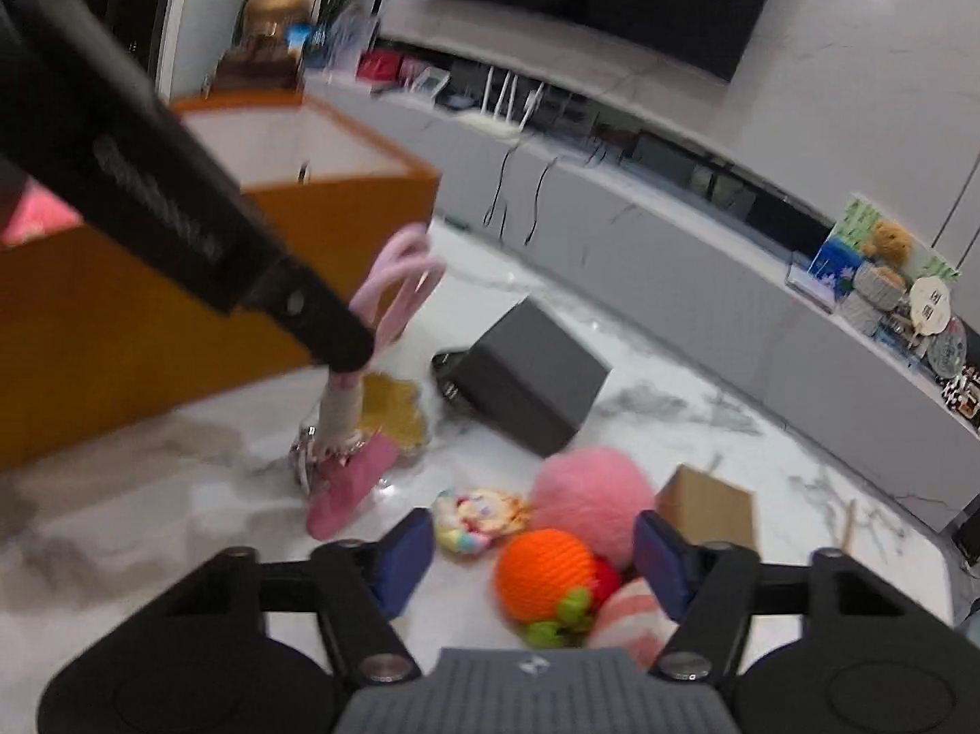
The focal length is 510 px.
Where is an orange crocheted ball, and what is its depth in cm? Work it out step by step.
Location: (539, 565)
Opposite edges: (501, 606), (578, 539)
Apparent size = √((578 − 501)² + (606 − 539)²) = 102 px
Real size ≈ 4.2 cm
Depth = focal length × real size ÷ apparent size = 510 × 4.2 ÷ 102 = 21.0 cm
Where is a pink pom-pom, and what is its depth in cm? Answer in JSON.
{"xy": [592, 494], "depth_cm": 21.8}
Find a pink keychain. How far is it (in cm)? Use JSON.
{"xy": [339, 467], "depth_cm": 20.0}
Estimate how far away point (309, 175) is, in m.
0.365
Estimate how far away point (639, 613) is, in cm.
16.5
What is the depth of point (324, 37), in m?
1.520
